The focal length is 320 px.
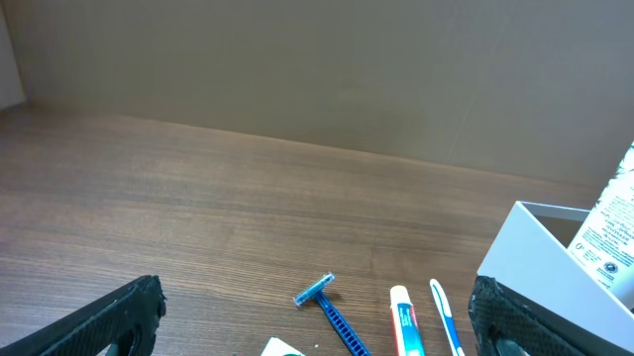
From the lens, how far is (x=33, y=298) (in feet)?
0.857

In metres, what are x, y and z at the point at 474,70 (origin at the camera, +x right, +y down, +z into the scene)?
(0.270, -0.187, 0.553)

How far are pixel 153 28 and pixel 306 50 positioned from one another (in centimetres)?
26.0

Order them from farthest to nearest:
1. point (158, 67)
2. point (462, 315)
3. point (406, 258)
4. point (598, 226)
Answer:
point (158, 67) > point (406, 258) > point (462, 315) > point (598, 226)

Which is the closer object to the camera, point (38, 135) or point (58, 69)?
point (38, 135)

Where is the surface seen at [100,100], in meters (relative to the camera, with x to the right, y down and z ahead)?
(-0.411, -0.148, 0.601)

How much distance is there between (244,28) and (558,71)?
0.541 m

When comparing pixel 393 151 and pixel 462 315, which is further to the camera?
pixel 393 151

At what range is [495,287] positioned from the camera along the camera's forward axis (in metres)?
0.083

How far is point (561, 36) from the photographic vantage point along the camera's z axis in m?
0.521

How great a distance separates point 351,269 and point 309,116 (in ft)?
1.110

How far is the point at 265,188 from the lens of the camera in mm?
464

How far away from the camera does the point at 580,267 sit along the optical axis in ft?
0.801

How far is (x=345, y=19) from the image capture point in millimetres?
519

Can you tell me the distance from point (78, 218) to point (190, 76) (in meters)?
0.319

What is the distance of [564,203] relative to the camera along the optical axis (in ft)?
1.892

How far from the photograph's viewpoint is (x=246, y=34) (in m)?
0.536

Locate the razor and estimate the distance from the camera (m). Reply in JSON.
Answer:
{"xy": [327, 304], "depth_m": 0.295}
